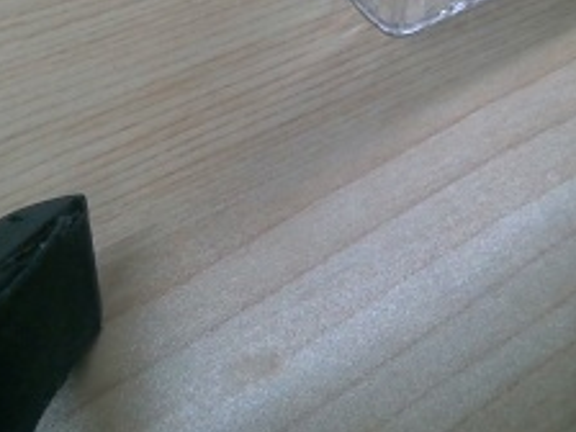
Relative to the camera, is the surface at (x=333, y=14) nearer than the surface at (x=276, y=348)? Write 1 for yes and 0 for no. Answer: 0
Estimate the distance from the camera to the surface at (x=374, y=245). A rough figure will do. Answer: approximately 10cm
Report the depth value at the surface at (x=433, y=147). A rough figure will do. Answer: approximately 11cm
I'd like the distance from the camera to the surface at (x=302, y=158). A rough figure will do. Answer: approximately 11cm
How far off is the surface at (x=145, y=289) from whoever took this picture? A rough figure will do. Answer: approximately 10cm
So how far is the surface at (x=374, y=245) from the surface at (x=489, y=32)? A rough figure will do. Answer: approximately 6cm
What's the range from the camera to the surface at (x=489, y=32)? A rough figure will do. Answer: approximately 12cm
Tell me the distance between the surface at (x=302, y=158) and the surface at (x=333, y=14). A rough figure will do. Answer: approximately 4cm
